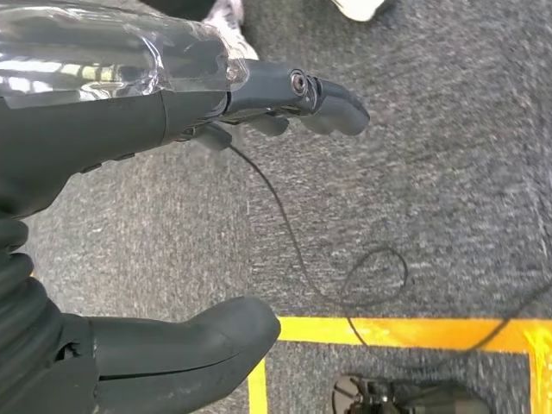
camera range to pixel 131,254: 65 cm.
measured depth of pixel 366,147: 46 cm.
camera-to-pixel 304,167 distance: 50 cm.
